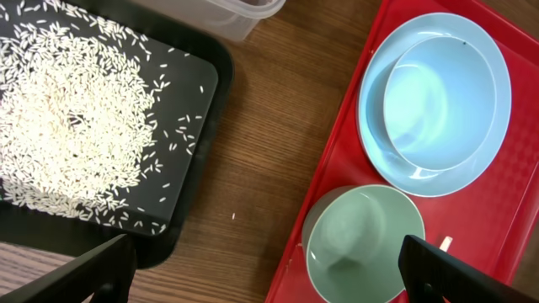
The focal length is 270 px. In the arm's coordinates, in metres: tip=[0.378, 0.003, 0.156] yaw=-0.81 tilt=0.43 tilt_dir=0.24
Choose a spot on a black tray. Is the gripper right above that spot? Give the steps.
Black tray: pixel (55, 234)
Spot straight below the gripper: (229, 173)
Offset right in the picture ≈ -0.137 m
Offset up in the picture ≈ -0.041 m
Picture right, in the arm's axes = (cos(yaw), sin(yaw)) = (cos(-0.81), sin(-0.81)) = (0.689, -0.724)
Picture up, in the arm's axes = (-sin(yaw), cos(yaw)) = (0.724, 0.689)
Move = offset right * picture right + offset up * picture up = -0.137 * (0.689, -0.724) + (-0.041) * (0.724, 0.689) = (-0.124, 0.071) m
Goal = tip + move = (0.378, 0.003) + (-0.124, 0.071) = (0.254, 0.074) m
Length of the move = sqrt((-0.124)^2 + 0.071^2) = 0.143 m
Lined up (within 0.02 m)? 0.143 >= 0.02, so no
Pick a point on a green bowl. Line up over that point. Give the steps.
Green bowl: pixel (362, 218)
Spot straight below the gripper: (229, 173)
Offset right in the picture ≈ 0.138 m
Offset up in the picture ≈ -0.052 m
Picture right, in the arm's axes = (cos(yaw), sin(yaw)) = (cos(-0.81), sin(-0.81)) = (0.689, -0.724)
Picture up, in the arm's axes = (-sin(yaw), cos(yaw)) = (0.724, 0.689)
Move = offset right * picture right + offset up * picture up = 0.138 * (0.689, -0.724) + (-0.052) * (0.724, 0.689) = (0.057, -0.136) m
Goal = tip + move = (0.378, 0.003) + (0.057, -0.136) = (0.435, -0.133) m
Length of the move = sqrt(0.057^2 + (-0.136)^2) = 0.147 m
Lined up already (within 0.02 m)? 0.147 >= 0.02, so no
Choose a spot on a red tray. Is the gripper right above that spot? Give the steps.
Red tray: pixel (485, 215)
Spot straight below the gripper: (229, 173)
Offset right in the picture ≈ 0.311 m
Offset up in the picture ≈ -0.062 m
Picture right, in the arm's axes = (cos(yaw), sin(yaw)) = (cos(-0.81), sin(-0.81)) = (0.689, -0.724)
Picture up, in the arm's axes = (-sin(yaw), cos(yaw)) = (0.724, 0.689)
Move = offset right * picture right + offset up * picture up = 0.311 * (0.689, -0.724) + (-0.062) * (0.724, 0.689) = (0.169, -0.268) m
Goal = tip + move = (0.378, 0.003) + (0.169, -0.268) = (0.547, -0.265) m
Length of the move = sqrt(0.169^2 + (-0.268)^2) = 0.317 m
Lined up (within 0.02 m)? 0.317 >= 0.02, so no
